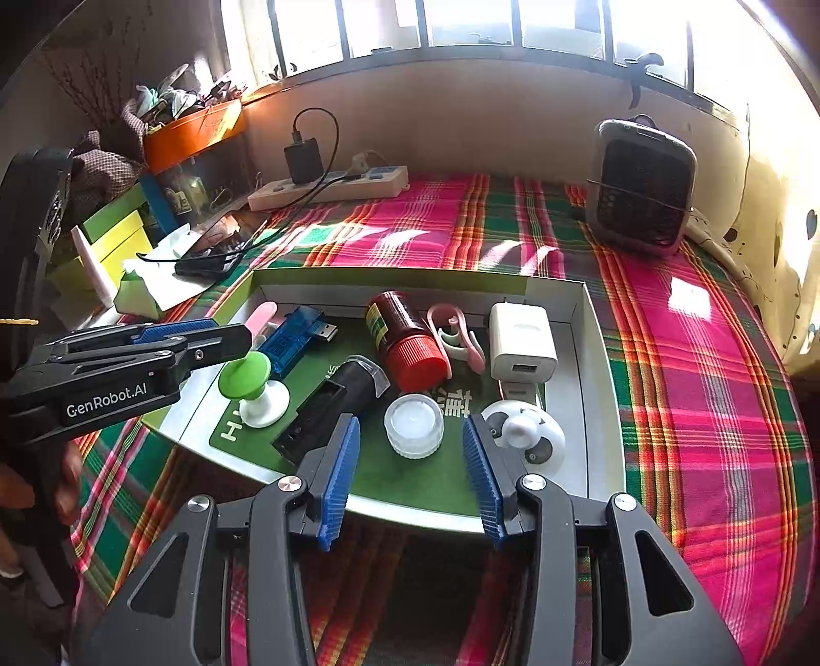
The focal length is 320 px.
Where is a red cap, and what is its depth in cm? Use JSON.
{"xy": [416, 363], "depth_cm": 15.3}
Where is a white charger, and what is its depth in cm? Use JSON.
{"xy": [522, 348], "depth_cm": 14.7}
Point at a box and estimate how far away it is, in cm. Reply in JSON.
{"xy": [431, 491], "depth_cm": 13.5}
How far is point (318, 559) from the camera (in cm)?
11.6
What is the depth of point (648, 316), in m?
0.197
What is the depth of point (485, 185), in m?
0.401
